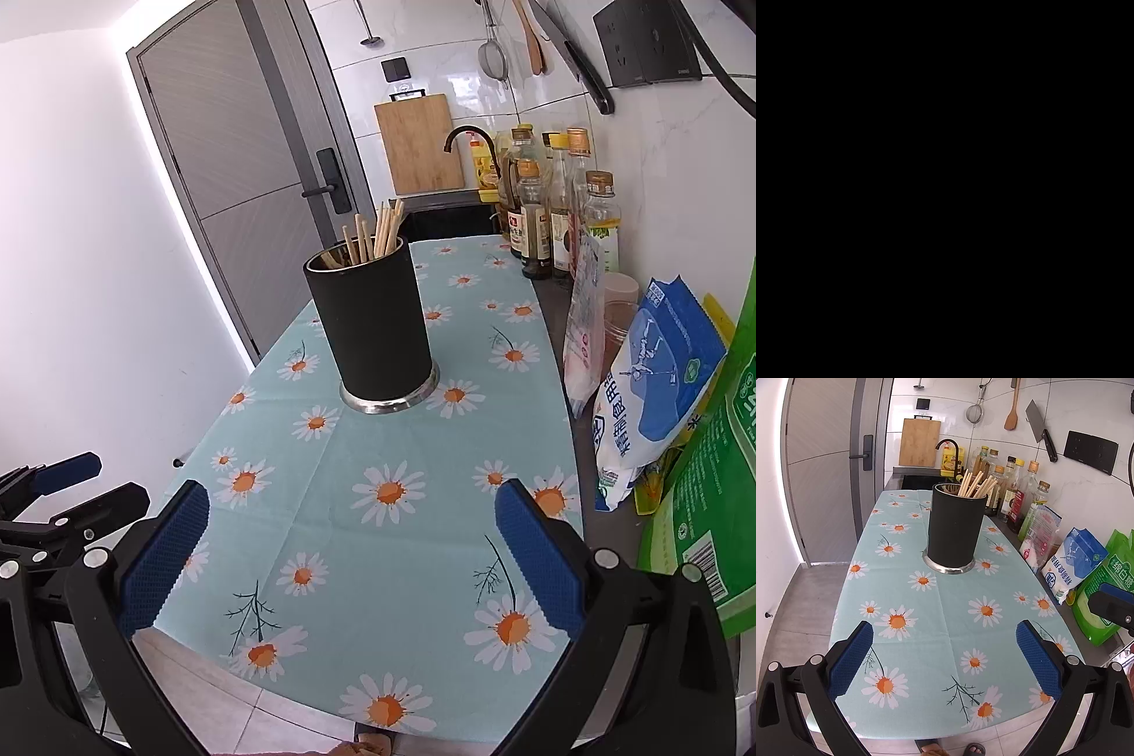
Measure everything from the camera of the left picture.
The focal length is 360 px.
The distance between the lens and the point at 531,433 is 12.3 inches.
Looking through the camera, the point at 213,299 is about 68.5 inches away.
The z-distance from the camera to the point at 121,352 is 48.3 inches.
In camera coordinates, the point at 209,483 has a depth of 13.9 inches.
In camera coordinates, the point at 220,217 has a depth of 57.3 inches.
